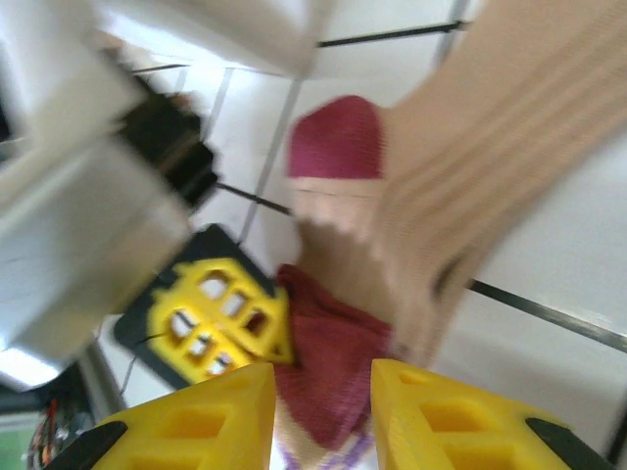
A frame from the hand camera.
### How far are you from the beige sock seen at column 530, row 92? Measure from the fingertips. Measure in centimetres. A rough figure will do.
Around 12cm to the beige sock seen at column 530, row 92.

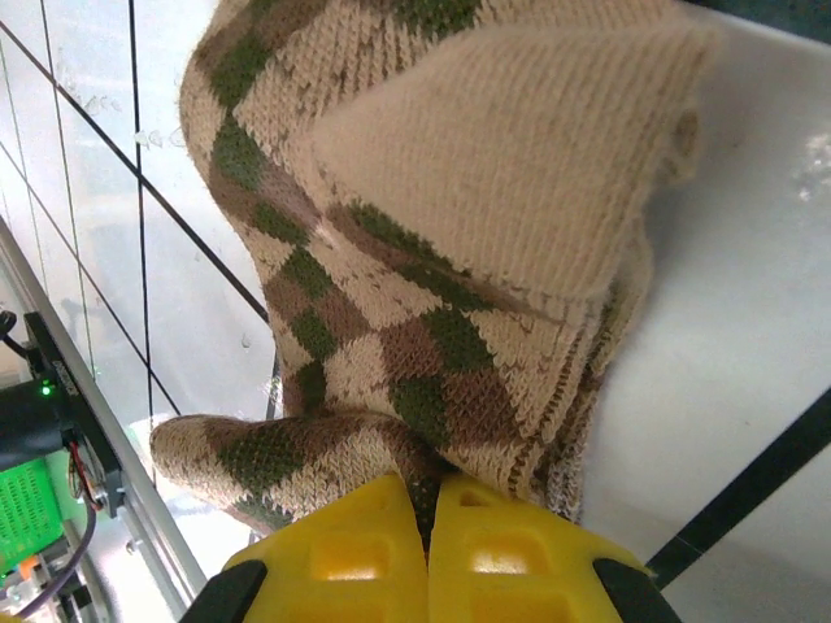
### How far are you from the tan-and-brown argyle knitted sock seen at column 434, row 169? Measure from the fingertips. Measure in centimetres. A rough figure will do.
Around 6cm to the tan-and-brown argyle knitted sock seen at column 434, row 169.

